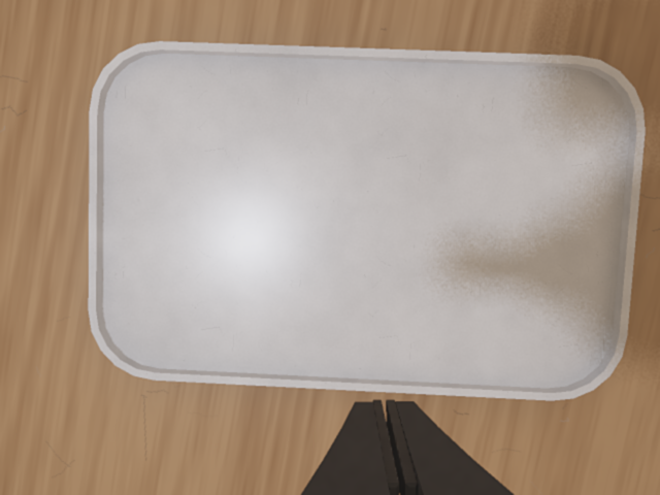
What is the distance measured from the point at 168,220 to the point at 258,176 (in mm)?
57

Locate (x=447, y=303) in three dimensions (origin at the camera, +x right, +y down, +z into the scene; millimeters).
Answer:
(66, 32, 327)

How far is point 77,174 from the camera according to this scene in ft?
1.085

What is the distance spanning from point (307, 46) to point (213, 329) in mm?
166

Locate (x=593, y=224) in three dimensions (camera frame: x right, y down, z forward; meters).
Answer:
(0.146, -0.013, 0.320)

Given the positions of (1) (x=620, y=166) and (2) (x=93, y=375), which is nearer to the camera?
(1) (x=620, y=166)

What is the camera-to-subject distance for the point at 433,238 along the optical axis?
1.063 ft

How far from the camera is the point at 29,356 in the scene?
34.1cm

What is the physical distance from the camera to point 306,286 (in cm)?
32.9

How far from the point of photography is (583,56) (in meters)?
0.316

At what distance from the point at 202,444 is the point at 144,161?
169 mm

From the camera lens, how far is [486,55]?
307 mm

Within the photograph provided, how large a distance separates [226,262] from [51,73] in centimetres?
14.5

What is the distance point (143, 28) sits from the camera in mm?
322

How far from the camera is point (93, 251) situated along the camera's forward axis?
1.059ft

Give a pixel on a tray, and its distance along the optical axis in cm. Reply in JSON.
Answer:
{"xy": [363, 218], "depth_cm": 32.4}
